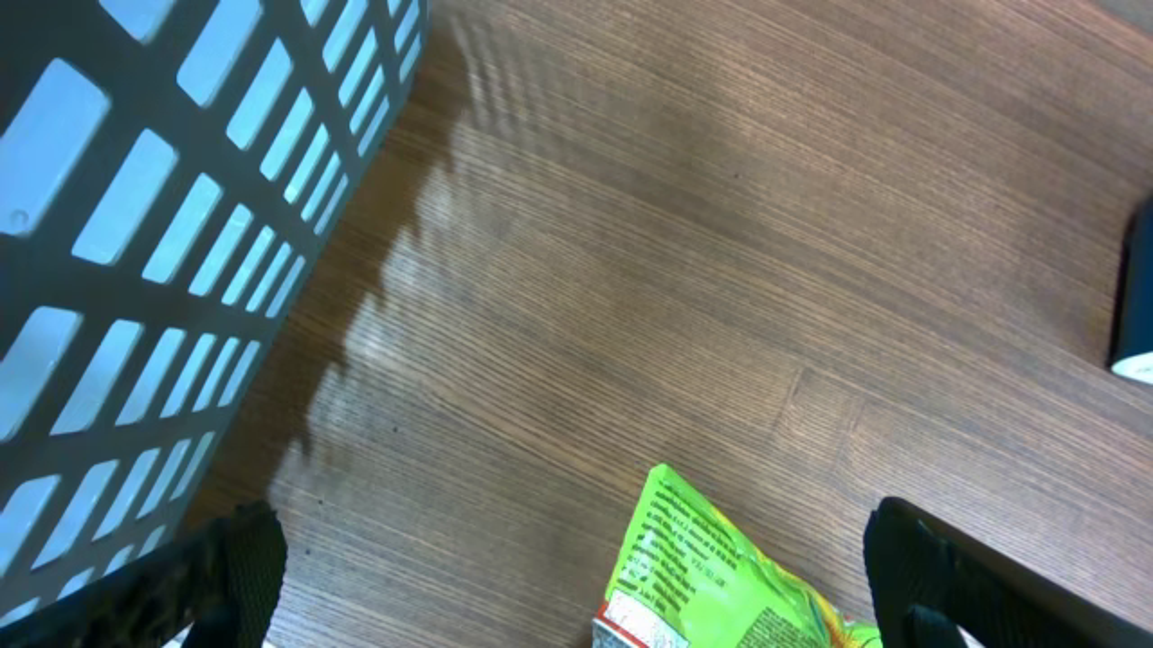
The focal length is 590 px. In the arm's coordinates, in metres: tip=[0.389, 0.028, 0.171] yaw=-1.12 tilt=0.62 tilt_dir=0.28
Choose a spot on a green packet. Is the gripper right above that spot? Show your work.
Green packet: pixel (698, 593)
Where the gripper would land: (530, 458)
Offset right in the picture ≈ 0.072 m
Offset up in the picture ≈ -0.055 m
Picture right, in the arm's axes = (cos(yaw), sin(yaw)) = (cos(-1.12), sin(-1.12)) = (0.436, -0.900)
Picture up, in the arm's axes = (-sin(yaw), cos(yaw)) = (0.900, 0.436)
Move = offset right × picture right + offset up × picture up = 0.072 × (0.436, -0.900) + (-0.055) × (0.900, 0.436) = (-0.018, -0.089) m
New position = tip + move = (0.389, 0.028) + (-0.018, -0.089) = (0.371, -0.061) m
Length of the move = √((-0.018)² + (-0.089)²) = 0.091 m
Lined up (within 0.02 m)? 0.091 ≥ 0.02, so no
